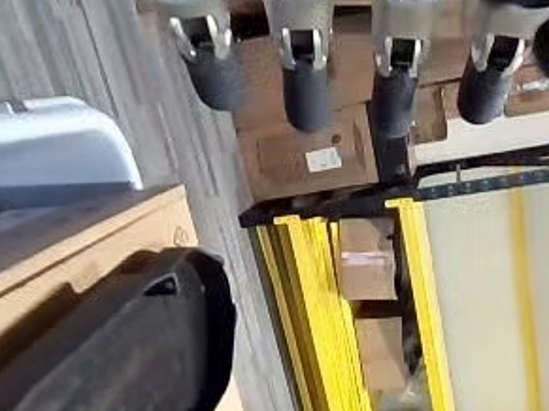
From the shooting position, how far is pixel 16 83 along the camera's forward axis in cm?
112.4

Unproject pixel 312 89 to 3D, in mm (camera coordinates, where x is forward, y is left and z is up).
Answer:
(179, -12, 34)

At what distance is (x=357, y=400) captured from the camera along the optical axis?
2.009 meters

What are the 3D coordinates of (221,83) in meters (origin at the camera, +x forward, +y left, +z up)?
(0.160, 0.013, 0.031)

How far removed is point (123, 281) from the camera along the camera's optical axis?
0.325m

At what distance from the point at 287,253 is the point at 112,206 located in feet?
5.079

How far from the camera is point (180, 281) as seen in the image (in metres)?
0.388

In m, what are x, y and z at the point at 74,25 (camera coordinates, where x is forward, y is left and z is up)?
(1.303, 0.393, 0.354)

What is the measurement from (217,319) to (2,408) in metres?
0.226

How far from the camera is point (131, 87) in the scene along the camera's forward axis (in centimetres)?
146.1

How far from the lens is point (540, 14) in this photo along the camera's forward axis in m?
0.115

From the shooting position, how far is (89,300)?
11.93 inches

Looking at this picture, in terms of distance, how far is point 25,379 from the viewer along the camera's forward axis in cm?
23.3

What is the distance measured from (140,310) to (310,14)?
0.803ft

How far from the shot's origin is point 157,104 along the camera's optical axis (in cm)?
156.2
